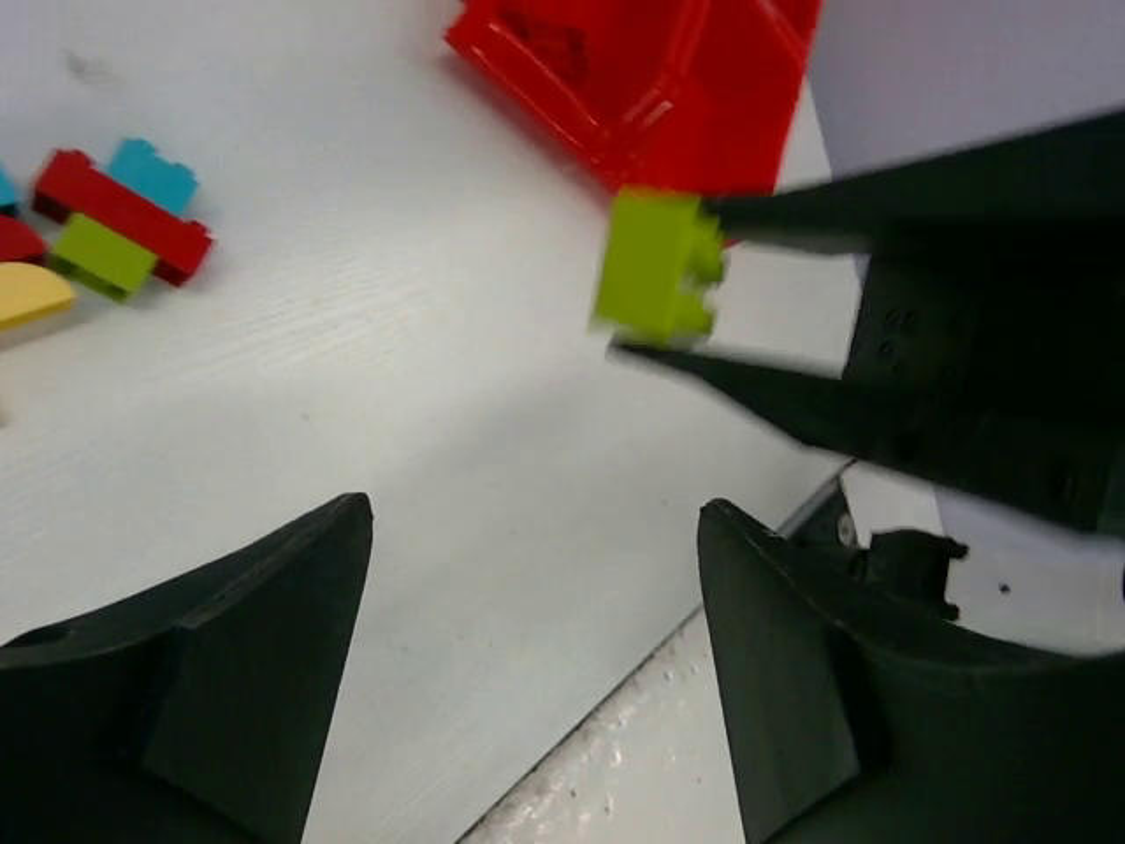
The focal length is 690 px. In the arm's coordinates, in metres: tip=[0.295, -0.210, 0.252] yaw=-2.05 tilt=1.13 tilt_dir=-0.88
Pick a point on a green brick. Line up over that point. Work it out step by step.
Green brick: pixel (92, 254)
Where the gripper would land: (232, 503)
Gap right in the picture ≈ -0.067 m
Gap up in the picture ≈ 0.098 m
Picture right, in the arm's axes = (cos(yaw), sin(yaw)) = (cos(-2.05), sin(-2.05)) = (-0.461, -0.887)
Picture up, in the arm's axes = (-sin(yaw), cos(yaw)) = (0.887, -0.461)
Move = gap right · picture right + gap up · picture up = -0.067 · (-0.461, -0.887) + 0.098 · (0.887, -0.461) = (0.118, 0.014) m
Goal = tip + move = (0.295, -0.210) + (0.118, 0.014) = (0.413, -0.196) m
Length of the move = √(0.118² + 0.014²) = 0.119 m
Lined up to begin with (within 0.02 m)? 0.119 ≥ 0.02, so no
